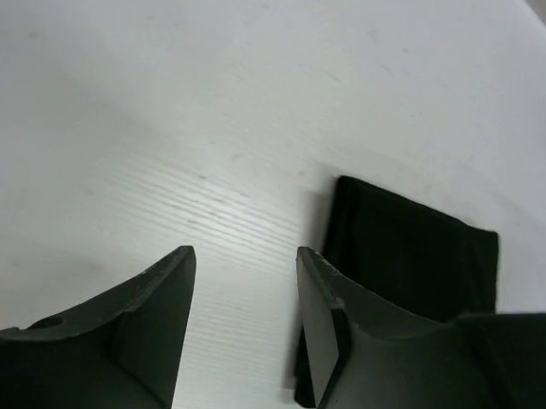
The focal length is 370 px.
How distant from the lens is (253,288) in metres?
0.250

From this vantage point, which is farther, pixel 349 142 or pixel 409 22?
pixel 409 22

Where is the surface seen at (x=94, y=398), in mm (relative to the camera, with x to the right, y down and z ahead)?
(-30, 33, 60)

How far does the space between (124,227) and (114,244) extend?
1.1 centimetres

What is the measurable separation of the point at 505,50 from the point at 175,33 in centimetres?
41.8

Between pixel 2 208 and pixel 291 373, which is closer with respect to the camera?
pixel 2 208

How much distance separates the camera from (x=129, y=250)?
8.21 inches

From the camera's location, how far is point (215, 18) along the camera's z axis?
25.1 cm

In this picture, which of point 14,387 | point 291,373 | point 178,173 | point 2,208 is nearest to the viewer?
point 14,387

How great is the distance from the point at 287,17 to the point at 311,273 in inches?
9.38

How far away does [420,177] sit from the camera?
13.95 inches

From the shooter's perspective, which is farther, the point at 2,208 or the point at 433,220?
the point at 433,220

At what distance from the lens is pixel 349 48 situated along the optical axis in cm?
31.7

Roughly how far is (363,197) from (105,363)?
0.839 ft

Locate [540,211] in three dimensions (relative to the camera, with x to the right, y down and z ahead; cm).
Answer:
(33.8, 0.9, 47.8)

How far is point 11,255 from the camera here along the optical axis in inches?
6.99

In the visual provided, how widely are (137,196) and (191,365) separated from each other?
0.108m

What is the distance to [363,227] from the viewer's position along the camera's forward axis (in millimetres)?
295

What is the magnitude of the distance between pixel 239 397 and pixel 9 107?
0.710 ft

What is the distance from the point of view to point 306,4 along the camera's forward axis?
0.295 meters

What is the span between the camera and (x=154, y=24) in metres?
0.227

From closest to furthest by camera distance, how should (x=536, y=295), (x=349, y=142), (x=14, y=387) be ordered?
(x=14, y=387)
(x=349, y=142)
(x=536, y=295)

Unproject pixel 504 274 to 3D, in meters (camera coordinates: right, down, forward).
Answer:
(0.260, 0.079, 0.423)
